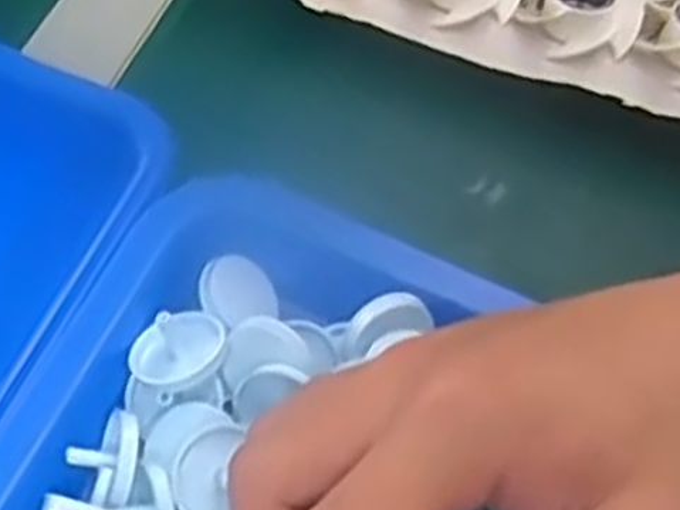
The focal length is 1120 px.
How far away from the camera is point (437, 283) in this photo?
0.36 m

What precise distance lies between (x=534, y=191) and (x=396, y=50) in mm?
72

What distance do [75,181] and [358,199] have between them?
4.19 inches

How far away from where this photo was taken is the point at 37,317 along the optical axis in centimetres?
37.0

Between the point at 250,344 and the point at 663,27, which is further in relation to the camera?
the point at 663,27

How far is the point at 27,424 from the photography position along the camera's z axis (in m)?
0.35

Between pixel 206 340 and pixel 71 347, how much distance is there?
0.149ft

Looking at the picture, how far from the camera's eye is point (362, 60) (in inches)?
16.52

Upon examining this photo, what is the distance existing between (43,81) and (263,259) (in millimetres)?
104

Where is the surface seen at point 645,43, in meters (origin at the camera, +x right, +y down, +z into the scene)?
(0.112, -0.078, 0.420)

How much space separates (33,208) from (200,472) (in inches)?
4.52

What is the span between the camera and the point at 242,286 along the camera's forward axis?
1.231ft

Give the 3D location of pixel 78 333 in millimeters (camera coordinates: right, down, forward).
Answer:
(-85, 25, 363)

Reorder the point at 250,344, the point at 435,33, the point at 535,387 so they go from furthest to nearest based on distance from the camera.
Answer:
1. the point at 435,33
2. the point at 250,344
3. the point at 535,387

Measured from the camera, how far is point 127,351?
0.35m

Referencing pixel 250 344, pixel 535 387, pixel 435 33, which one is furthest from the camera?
pixel 435 33

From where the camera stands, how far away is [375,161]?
0.42m

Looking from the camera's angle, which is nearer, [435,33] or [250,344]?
[250,344]

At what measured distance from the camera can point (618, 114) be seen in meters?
0.41

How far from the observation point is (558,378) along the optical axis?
0.25 meters

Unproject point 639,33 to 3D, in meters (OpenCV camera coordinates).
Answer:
(0.111, -0.083, 0.425)

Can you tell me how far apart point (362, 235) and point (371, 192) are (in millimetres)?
56
